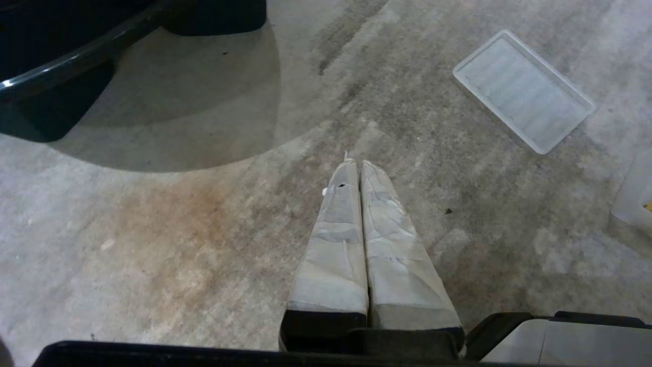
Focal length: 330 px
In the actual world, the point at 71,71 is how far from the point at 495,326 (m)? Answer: Estimated: 0.508 meters.
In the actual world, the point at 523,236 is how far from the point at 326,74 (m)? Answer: Estimated: 0.537 meters.
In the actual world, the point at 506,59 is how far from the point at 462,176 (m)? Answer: Estimated: 0.308 meters.
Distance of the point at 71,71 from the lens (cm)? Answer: Estimated at 25.8 centimeters.
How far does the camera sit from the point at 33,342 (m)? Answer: The point at 33,342 sits about 0.603 meters away.
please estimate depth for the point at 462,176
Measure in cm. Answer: That's 68.0 centimeters.
